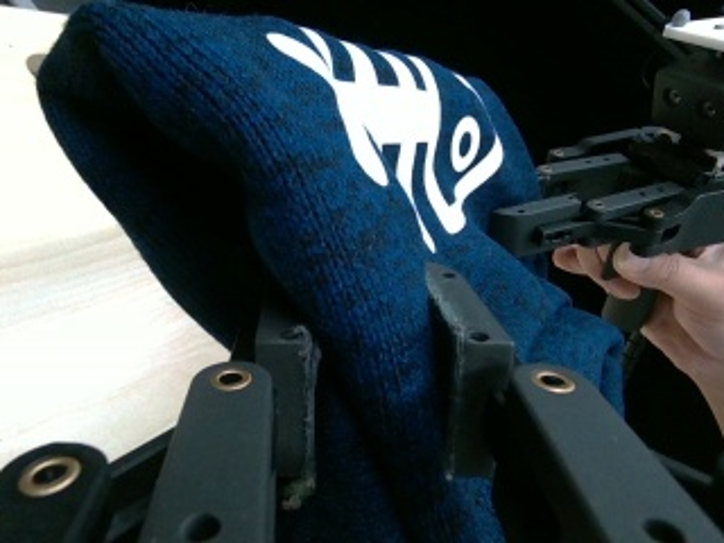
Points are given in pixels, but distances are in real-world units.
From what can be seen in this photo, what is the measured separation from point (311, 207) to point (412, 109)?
0.091m

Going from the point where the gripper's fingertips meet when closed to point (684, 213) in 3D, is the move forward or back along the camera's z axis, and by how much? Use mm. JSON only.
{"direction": "forward", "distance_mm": 102}

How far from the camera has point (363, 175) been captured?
0.292 feet

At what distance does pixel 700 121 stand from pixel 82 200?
13.83 inches

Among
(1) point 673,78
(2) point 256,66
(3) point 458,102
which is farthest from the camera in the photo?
(1) point 673,78

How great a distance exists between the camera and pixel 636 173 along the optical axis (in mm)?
249

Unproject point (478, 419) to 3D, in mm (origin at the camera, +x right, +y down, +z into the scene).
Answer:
(18, 24, 81)

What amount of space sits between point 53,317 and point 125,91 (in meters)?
0.223

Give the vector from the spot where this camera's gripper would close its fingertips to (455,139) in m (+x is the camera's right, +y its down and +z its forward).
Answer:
(0.034, -0.055, 0.071)

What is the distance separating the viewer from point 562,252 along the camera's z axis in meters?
0.298

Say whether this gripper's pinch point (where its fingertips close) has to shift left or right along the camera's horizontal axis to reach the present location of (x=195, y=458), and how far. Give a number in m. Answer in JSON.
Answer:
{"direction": "left", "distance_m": 0.019}

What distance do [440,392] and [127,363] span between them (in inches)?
9.21

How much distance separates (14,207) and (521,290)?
28.9 centimetres

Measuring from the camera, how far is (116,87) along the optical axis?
0.261 ft

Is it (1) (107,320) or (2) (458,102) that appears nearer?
(2) (458,102)

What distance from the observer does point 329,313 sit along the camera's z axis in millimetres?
81

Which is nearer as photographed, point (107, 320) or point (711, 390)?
point (107, 320)

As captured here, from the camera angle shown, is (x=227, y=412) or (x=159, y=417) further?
(x=159, y=417)

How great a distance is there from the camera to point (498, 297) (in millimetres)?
170

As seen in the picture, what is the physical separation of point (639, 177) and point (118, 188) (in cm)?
24.2

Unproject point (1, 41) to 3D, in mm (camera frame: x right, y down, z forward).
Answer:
(-283, -181, 357)

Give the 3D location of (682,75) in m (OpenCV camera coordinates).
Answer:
(0.149, -0.091, 0.242)

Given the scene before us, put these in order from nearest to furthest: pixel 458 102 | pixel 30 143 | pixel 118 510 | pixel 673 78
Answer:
1. pixel 118 510
2. pixel 458 102
3. pixel 673 78
4. pixel 30 143

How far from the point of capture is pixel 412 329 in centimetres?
8.5

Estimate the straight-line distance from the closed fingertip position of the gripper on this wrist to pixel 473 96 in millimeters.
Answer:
122

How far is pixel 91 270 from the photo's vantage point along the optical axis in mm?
287

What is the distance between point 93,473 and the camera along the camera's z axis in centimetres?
5.4
